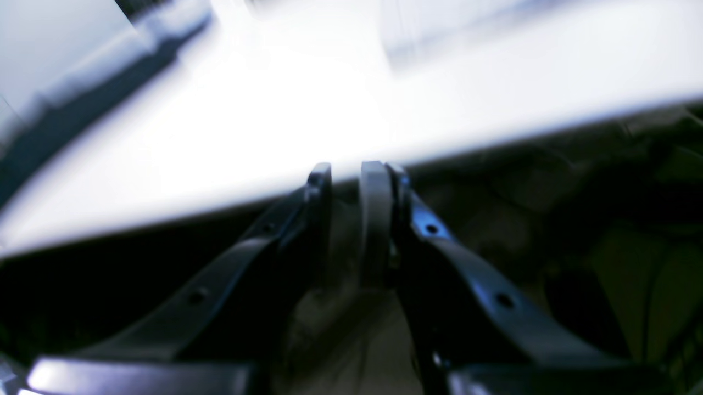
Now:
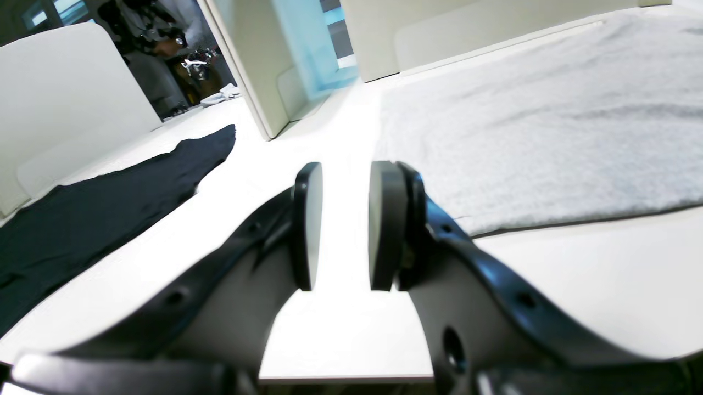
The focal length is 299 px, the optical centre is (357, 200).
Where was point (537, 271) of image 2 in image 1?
[570, 39]
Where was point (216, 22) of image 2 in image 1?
out of view
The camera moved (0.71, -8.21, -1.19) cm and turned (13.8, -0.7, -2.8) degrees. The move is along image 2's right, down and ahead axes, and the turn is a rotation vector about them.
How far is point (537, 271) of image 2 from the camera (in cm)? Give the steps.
In image 1: (570, 39)
Lens distortion: small
Without the rotation = (570, 39) rotated by (-13.8, 0.7, 2.8) degrees = (562, 131)
Disparity in y = 131 - 271 = -140 px
Pixels from centre = 131 - 200 = -69 px
Depth = (focal length * move down - pixels from centre * move ahead) / disparity = (299 * (-8.21) - (-69) * (-1.19)) / (-140) = (-2454.79 - 82.11) / (-140) = -2536.9 / (-140) = 18.1 cm
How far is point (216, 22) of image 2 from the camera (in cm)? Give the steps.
In image 1: out of view, so can't triangulate
Depth by eye ~ 42.1 cm
